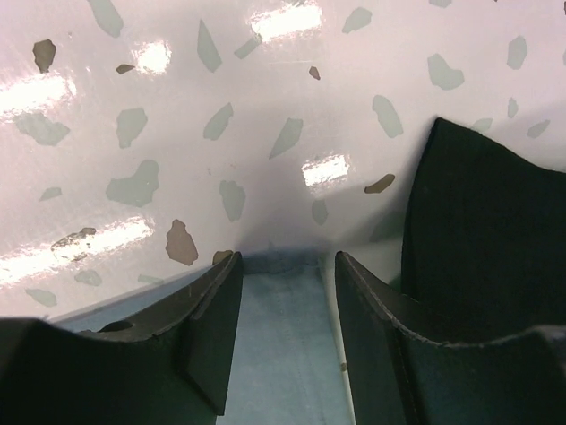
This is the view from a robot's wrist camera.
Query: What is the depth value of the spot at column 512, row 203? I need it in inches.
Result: roughly 5.4 inches
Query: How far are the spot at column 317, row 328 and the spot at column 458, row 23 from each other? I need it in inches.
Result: roughly 5.8 inches
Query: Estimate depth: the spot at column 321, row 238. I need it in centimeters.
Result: roughly 15.7 centimeters
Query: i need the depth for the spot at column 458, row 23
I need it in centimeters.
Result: roughly 13.2 centimeters
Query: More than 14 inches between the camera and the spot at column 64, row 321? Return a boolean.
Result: false
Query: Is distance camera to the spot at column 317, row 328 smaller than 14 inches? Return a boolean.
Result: true
